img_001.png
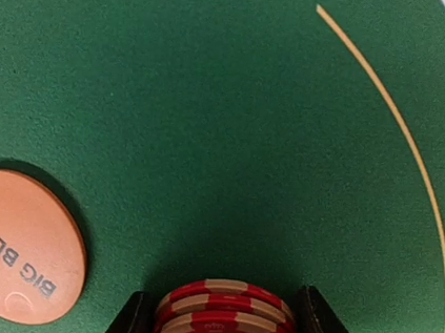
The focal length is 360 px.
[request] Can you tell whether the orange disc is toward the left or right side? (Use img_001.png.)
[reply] left
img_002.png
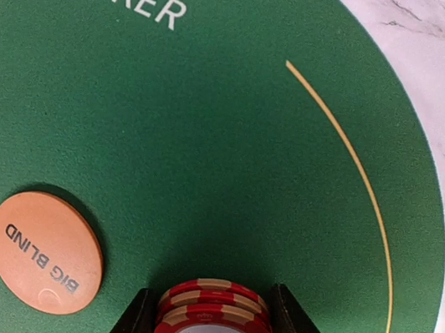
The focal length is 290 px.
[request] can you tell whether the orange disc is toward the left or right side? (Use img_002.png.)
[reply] left
